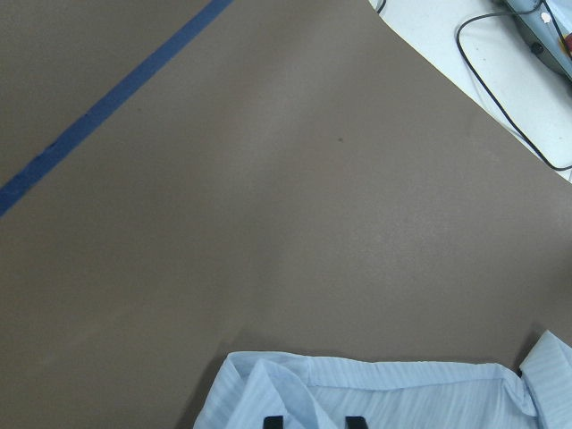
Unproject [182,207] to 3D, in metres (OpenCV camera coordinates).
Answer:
(-0.058, -0.005, 0.232)

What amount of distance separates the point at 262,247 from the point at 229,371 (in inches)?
2.74

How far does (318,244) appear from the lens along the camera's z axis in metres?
0.256

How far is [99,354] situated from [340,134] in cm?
19.6

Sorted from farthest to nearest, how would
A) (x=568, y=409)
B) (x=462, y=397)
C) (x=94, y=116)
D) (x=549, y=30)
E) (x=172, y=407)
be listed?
(x=549, y=30), (x=568, y=409), (x=462, y=397), (x=94, y=116), (x=172, y=407)

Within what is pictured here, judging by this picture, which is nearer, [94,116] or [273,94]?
[94,116]

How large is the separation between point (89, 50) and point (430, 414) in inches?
11.53

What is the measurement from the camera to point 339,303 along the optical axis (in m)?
0.250

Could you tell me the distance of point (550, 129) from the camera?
54.1 centimetres

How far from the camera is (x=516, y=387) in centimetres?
27.7

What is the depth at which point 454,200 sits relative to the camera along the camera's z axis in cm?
30.5

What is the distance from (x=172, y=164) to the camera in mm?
237

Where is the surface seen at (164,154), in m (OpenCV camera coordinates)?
(-0.070, -0.036, 0.237)

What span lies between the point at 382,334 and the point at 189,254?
0.413 ft

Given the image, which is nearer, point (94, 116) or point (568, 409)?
point (94, 116)

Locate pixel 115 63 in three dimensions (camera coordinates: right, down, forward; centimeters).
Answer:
(-9.9, -8.9, 24.1)

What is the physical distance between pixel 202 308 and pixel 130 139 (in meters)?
0.102

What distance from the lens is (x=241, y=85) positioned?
0.268 metres

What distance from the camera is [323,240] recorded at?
10.14 inches

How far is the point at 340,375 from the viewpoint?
0.237 metres

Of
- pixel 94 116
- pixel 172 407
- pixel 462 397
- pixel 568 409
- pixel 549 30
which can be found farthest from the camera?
pixel 549 30

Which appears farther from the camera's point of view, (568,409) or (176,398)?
(568,409)

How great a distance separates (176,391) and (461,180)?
24.3 cm
